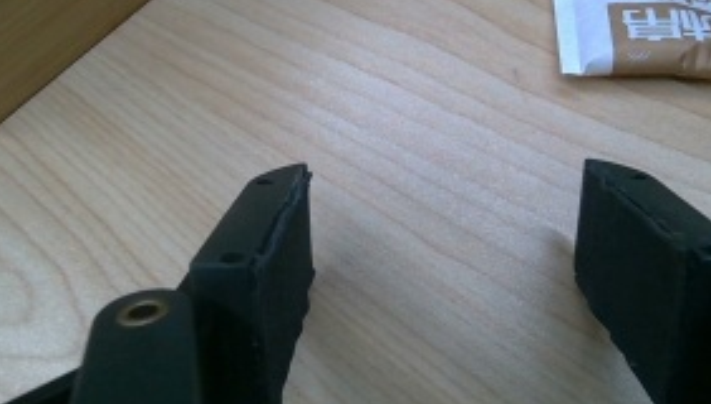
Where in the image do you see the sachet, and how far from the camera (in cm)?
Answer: [694, 13], 11.9cm
